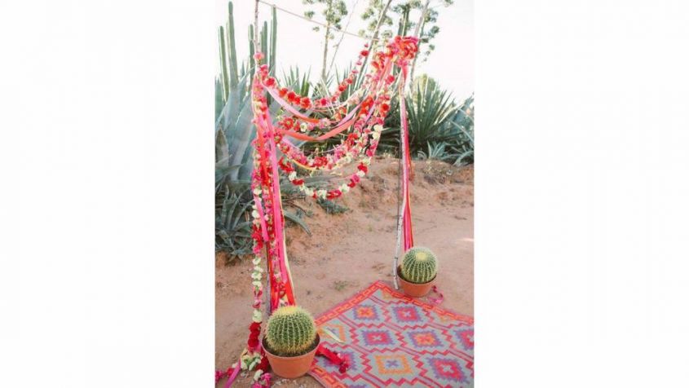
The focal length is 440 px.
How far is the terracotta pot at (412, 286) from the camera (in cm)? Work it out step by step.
Edge pixels: (397, 275), (434, 285)
True size ≈ 20.1 cm
Apparent size = sqrt((434 - 397)^2 + (285 - 275)^2) = 38 px
Distance = focal length * true size / apparent size = 440 * 20.1 / 38 = 232.7 cm
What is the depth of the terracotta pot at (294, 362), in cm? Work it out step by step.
Edge pixels: (262, 347), (318, 347)
True size ≈ 21.1 cm
Apparent size = 318 - 262 = 56 px
Distance = focal length * true size / apparent size = 440 * 21.1 / 56 = 165.8 cm
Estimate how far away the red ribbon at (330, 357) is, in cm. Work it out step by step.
Edge pixels: (318, 347), (348, 368)
True size ≈ 14.4 cm
Apparent size = sqrt((348 - 318)^2 + (368 - 347)^2) = 37 px
Distance = focal length * true size / apparent size = 440 * 14.4 / 37 = 171.2 cm
